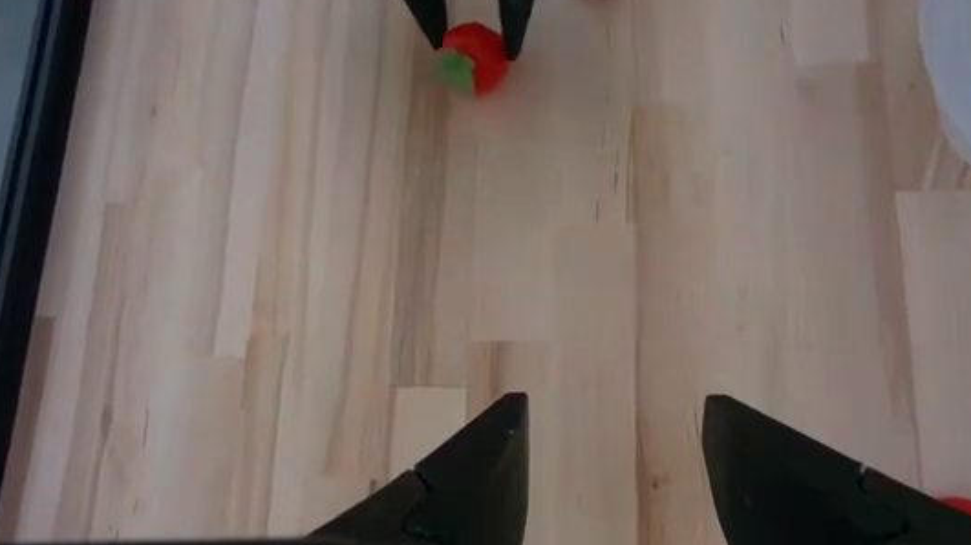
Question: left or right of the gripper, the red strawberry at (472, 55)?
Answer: Left.

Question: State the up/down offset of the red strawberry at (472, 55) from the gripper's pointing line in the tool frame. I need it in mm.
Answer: 85 mm up.

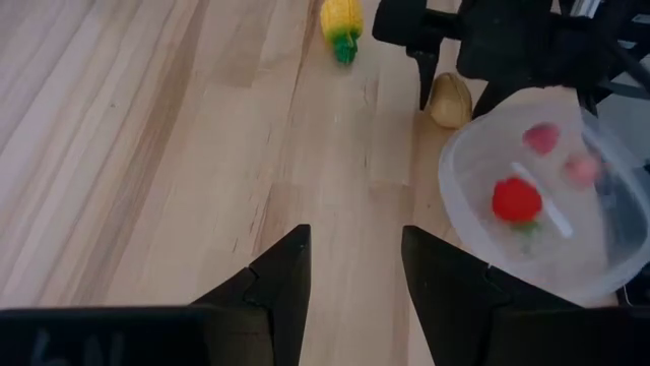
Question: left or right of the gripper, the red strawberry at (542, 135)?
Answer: Right.

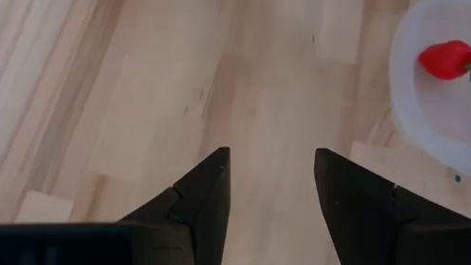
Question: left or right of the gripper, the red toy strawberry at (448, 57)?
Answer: Right.

